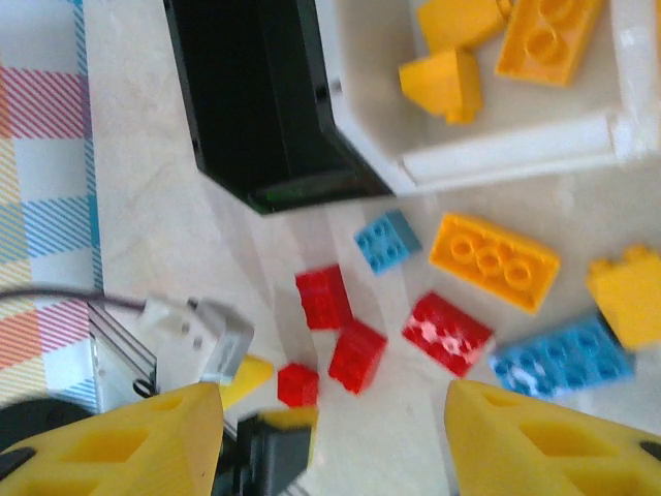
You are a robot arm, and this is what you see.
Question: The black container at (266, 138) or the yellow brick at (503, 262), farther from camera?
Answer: black container

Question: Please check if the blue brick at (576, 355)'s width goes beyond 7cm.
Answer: no

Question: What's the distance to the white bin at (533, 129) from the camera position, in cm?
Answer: 17.5

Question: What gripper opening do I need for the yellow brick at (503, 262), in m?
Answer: 0.033

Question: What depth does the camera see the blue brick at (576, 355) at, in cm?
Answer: 20.4

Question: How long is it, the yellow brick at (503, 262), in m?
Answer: 0.063

